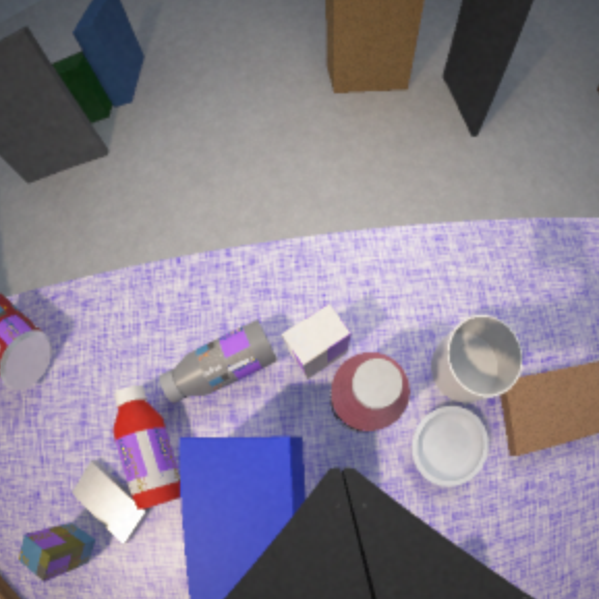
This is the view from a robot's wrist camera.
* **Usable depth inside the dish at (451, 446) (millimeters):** 12 millimeters
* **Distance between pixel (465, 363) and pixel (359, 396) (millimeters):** 175 millimeters
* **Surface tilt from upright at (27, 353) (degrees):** 0°
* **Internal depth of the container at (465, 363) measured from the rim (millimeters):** 52 millimeters
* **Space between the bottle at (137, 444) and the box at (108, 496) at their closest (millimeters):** 7 millimeters
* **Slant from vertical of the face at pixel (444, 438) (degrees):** 90°
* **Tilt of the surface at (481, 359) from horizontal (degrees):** 1°
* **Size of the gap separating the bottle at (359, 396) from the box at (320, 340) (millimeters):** 18 millimeters
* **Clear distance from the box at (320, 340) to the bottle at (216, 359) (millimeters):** 13 millimeters
